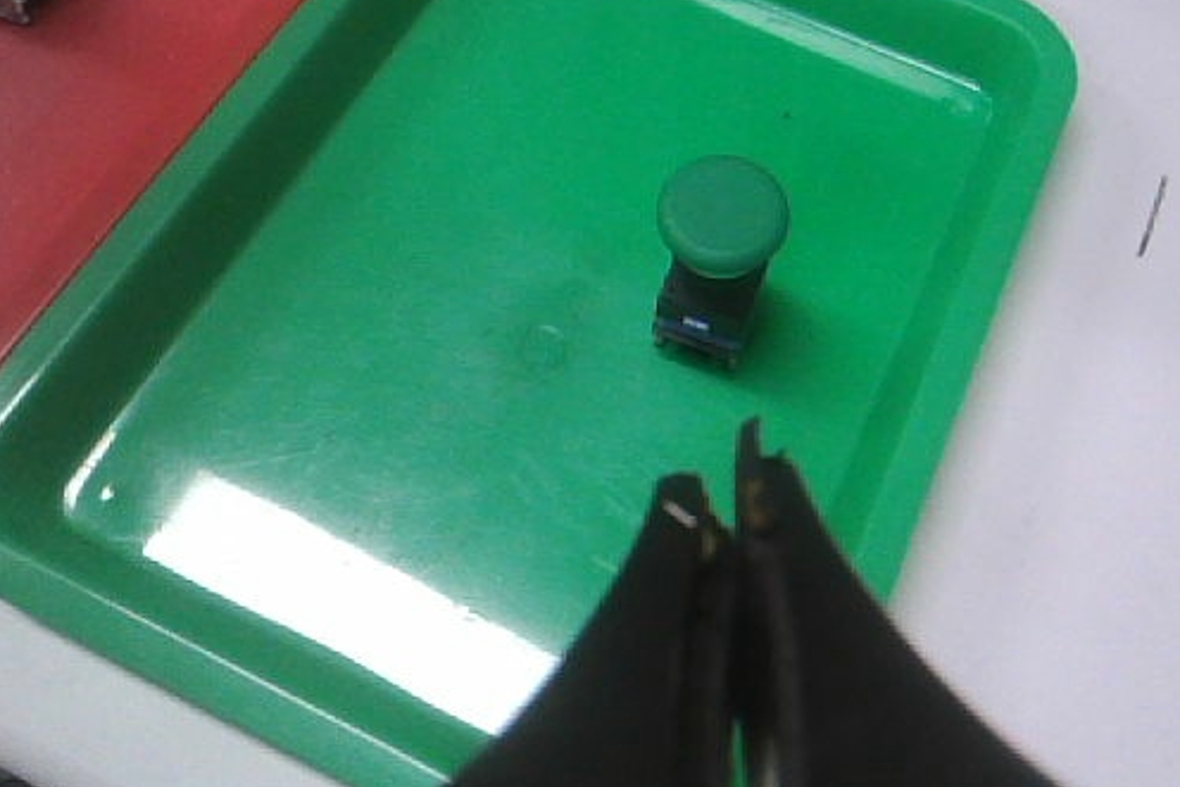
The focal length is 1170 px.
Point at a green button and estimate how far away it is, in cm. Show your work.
Position in the image: (724, 210)
Endpoints: (678, 171), (767, 260)
Size in pixels = √((767 − 678)² + (260 − 171)²) = 126 px
Real size ≈ 3.7 cm
Depth = focal length × real size / size in pixels = 1170 × 3.7 / 126 = 34.4 cm
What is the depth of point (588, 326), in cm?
39.2
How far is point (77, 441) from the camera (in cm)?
35.3
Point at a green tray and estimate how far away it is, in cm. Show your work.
Position in the image: (322, 457)
Endpoints: (196, 136), (917, 513)
Size in pixels = √((917 − 196)² + (513 − 136)²) = 814 px
Real size ≈ 25.6 cm
Depth = focal length × real size / size in pixels = 1170 × 25.6 / 814 = 36.8 cm
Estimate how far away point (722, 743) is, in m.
0.073
